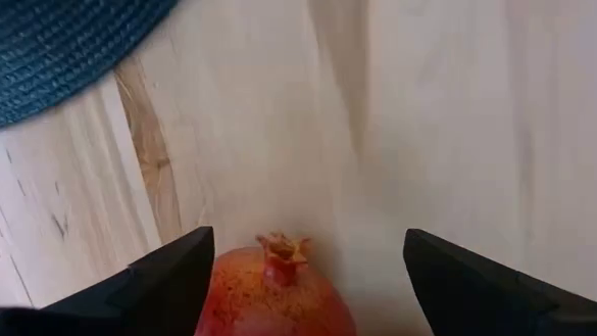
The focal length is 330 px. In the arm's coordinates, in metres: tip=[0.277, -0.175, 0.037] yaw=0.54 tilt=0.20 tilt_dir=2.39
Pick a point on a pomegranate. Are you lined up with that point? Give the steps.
Pomegranate: at (275, 307)
Spot straight below the gripper: (312, 206)
Offset right in the image ~ -0.014 m
Offset up in the image ~ -0.025 m
Image right, in the arm's axes = (cos(yaw), sin(yaw)) = (cos(0.54), sin(0.54)) = (0.858, 0.514)
Image up, in the arm's axes = (-sin(yaw), cos(yaw)) = (-0.514, 0.858)
Move = offset right * image right + offset up * image up = -0.014 * (0.858, 0.514) + (-0.025) * (-0.514, 0.858) = (0.001, -0.029) m
Goal = tip + move = (0.277, -0.175) + (0.001, -0.029) = (0.278, -0.204) m
Length of the move = sqrt(0.001**2 + (-0.029)**2) = 0.029 m
Lined up (within 0.02 m)? 0.029 >= 0.02, so no
